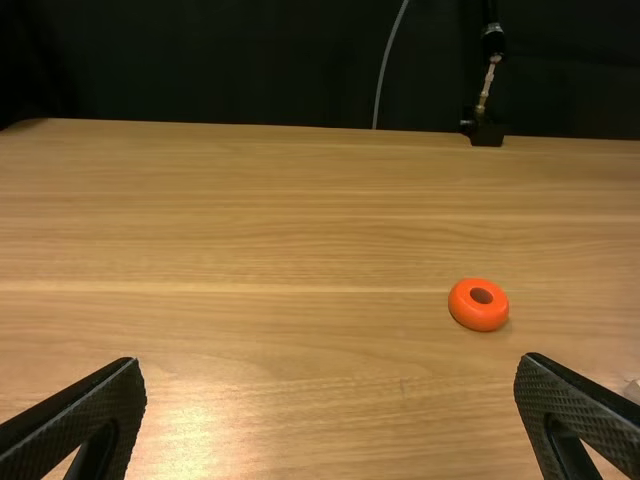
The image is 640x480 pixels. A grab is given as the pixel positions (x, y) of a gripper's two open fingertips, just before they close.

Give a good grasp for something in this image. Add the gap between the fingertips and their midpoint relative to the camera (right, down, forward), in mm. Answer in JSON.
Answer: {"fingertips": [[434, 294], [519, 330]], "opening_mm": 65, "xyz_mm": [115, 56, 295]}

